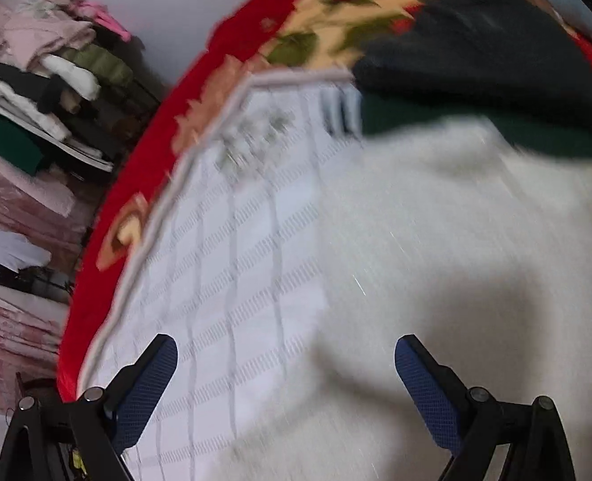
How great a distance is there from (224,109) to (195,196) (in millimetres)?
190

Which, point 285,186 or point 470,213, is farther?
point 285,186

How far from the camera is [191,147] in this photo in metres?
0.428

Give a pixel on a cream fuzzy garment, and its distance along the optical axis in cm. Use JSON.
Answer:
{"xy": [437, 245], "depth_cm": 20.9}

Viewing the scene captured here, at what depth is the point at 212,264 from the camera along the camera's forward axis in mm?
307

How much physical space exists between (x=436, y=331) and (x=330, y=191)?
168 millimetres

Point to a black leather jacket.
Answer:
(482,44)

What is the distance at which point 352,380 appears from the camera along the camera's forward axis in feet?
0.637

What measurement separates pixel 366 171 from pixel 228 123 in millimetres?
265

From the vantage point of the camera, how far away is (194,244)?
335mm

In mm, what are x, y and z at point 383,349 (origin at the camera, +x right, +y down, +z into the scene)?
(69, 84, 195)

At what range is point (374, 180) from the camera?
0.259 meters

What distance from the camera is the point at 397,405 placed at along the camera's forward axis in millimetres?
170

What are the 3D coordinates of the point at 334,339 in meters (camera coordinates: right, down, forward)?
(0.032, 0.082, 0.216)

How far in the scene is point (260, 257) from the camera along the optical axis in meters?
0.281

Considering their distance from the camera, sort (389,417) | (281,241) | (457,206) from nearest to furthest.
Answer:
1. (389,417)
2. (457,206)
3. (281,241)

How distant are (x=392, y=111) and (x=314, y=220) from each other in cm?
14.0

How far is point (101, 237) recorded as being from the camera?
1.461 ft

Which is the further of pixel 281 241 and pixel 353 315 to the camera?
pixel 281 241
